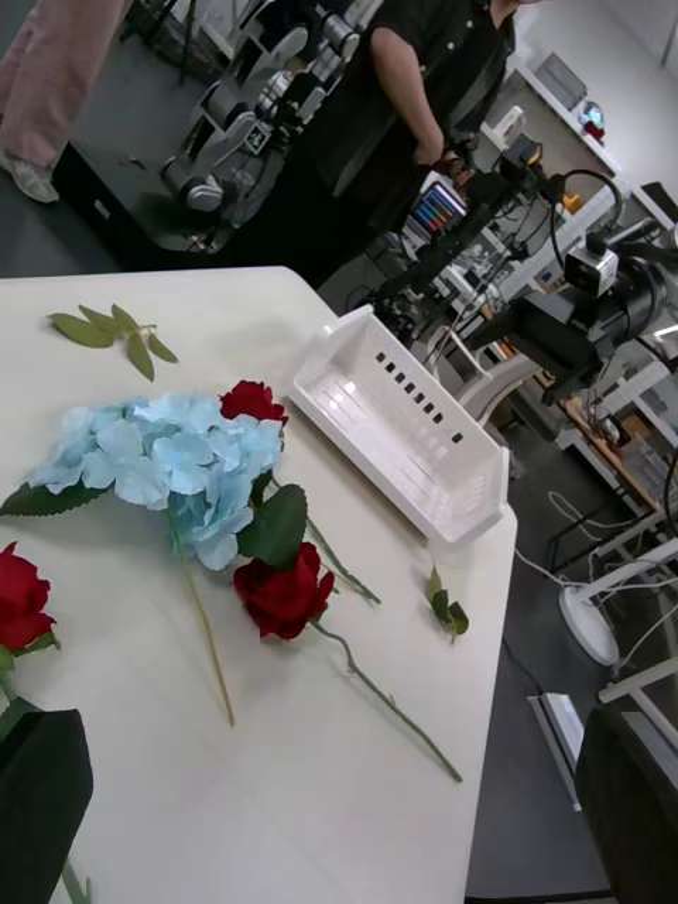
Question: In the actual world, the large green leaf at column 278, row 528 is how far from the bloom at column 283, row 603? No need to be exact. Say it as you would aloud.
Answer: seven centimetres

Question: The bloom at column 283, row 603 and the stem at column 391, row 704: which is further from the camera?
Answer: the stem

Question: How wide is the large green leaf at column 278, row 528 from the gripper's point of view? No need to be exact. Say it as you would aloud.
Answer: five centimetres

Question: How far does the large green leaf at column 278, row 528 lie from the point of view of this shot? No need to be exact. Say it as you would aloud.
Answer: fifty centimetres

